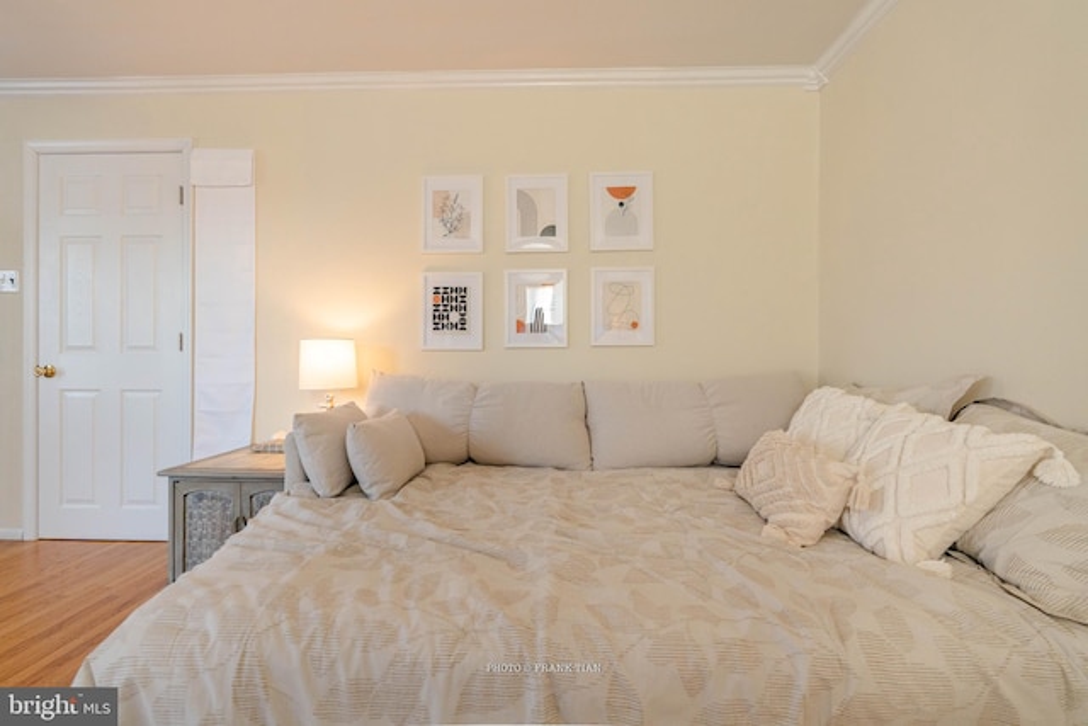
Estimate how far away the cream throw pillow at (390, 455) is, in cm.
192.9
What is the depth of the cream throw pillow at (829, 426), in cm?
181.2
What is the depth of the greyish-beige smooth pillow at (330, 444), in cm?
191.3
